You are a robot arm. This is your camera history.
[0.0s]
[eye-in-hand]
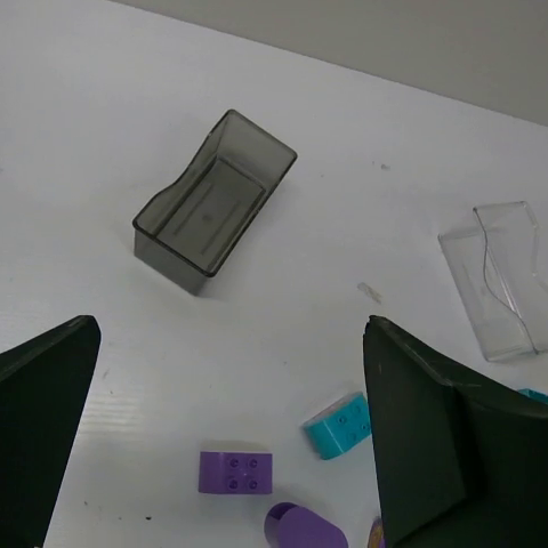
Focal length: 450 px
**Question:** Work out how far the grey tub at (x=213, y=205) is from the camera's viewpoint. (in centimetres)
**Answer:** 45.9 centimetres

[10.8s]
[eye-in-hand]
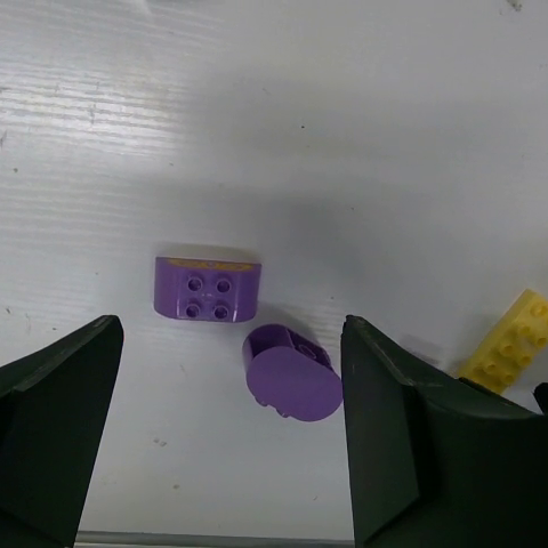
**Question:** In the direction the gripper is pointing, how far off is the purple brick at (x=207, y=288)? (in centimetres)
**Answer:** 7.3 centimetres

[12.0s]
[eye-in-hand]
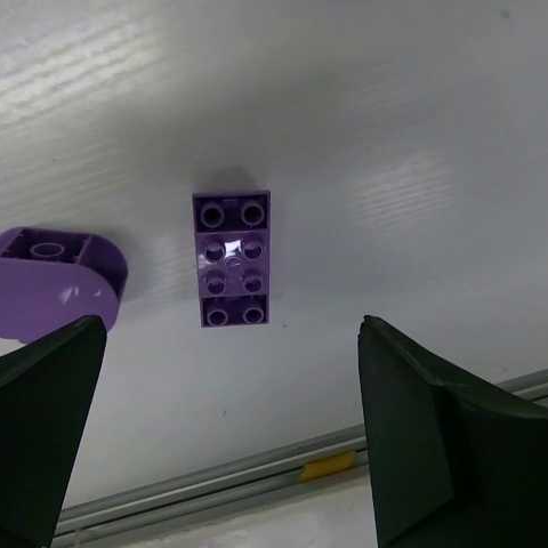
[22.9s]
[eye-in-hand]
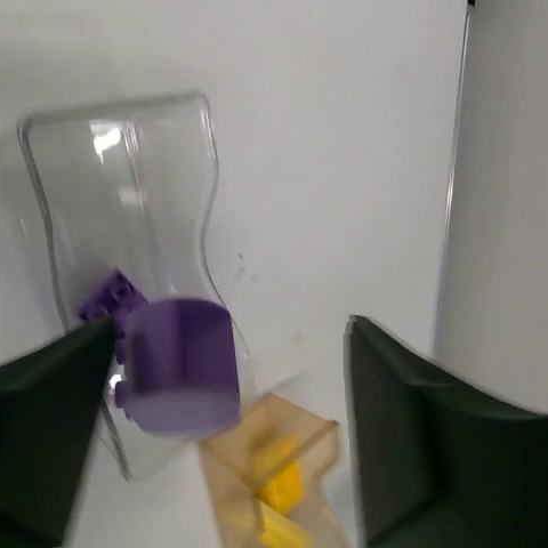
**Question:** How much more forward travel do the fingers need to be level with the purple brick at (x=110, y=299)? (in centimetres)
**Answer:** 5.3 centimetres

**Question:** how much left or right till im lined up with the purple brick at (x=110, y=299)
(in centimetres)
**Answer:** 5.8 centimetres to the left

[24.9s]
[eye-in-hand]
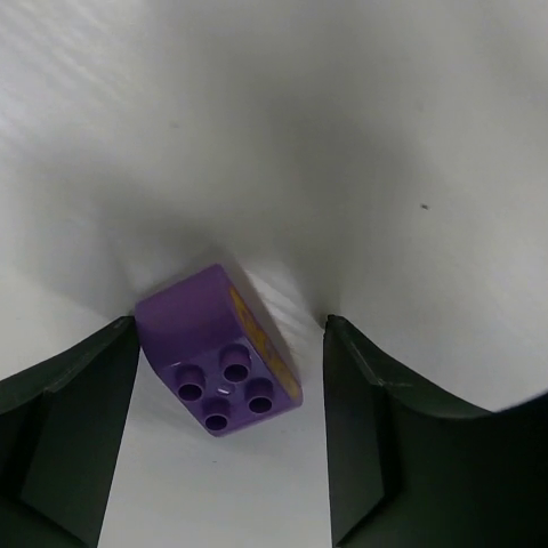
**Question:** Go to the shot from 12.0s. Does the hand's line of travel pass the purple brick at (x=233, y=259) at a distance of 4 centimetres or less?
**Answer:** Yes

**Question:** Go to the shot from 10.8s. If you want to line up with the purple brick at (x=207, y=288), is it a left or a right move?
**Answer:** Left

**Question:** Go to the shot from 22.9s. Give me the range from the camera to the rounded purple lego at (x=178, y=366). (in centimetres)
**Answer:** 15.1 centimetres

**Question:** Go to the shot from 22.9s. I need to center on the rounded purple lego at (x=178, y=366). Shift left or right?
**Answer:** Left

